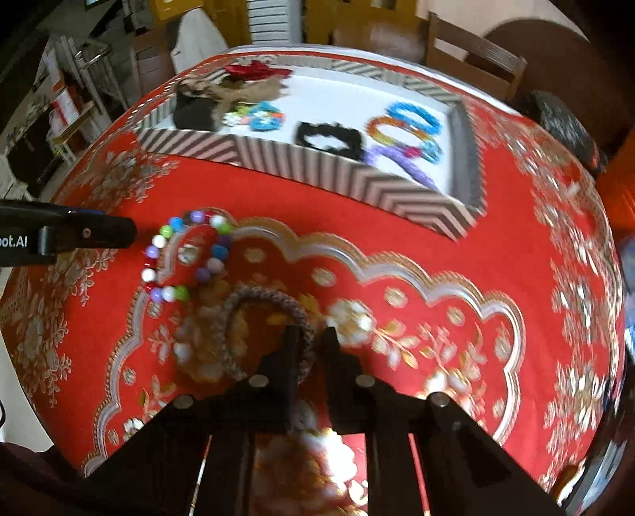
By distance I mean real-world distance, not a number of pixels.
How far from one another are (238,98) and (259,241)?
17.0 cm

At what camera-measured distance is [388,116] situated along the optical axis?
0.696 feet

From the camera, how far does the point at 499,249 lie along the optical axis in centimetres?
15.0

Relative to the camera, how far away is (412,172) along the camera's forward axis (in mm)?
174

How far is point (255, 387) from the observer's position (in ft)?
0.244

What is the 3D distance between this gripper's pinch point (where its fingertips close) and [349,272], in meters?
0.045

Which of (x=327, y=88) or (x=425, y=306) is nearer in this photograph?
(x=425, y=306)

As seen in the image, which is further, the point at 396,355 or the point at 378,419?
the point at 396,355

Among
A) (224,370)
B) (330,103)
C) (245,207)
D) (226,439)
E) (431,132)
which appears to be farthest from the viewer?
(330,103)

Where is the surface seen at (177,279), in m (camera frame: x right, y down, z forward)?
(-0.084, 0.005, 0.142)

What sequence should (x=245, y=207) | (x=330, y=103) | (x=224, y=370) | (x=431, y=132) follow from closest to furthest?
(x=224, y=370) < (x=245, y=207) < (x=431, y=132) < (x=330, y=103)

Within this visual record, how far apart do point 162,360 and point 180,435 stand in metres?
0.083

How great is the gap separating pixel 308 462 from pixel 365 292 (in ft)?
0.333

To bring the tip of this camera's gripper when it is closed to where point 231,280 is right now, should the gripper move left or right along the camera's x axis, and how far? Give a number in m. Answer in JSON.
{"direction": "left", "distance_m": 0.047}

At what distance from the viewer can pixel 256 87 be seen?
0.206m

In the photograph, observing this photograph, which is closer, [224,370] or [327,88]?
[224,370]

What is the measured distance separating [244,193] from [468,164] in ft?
0.618

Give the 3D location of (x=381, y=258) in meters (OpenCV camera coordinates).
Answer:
(0.047, -0.008, 0.147)

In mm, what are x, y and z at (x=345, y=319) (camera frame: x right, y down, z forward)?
(21, 27, 131)

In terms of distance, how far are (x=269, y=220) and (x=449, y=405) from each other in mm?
145

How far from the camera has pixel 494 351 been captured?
0.389 ft

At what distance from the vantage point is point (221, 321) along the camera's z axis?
0.129 meters

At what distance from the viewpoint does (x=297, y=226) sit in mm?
157

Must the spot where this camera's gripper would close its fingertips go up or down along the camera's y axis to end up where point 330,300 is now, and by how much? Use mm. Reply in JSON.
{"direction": "up", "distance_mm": 20}

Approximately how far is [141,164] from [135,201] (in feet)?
0.197

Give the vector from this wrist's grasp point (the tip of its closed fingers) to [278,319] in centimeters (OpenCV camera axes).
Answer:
(-1.7, -1.0, 0.2)

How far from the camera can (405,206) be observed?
147mm
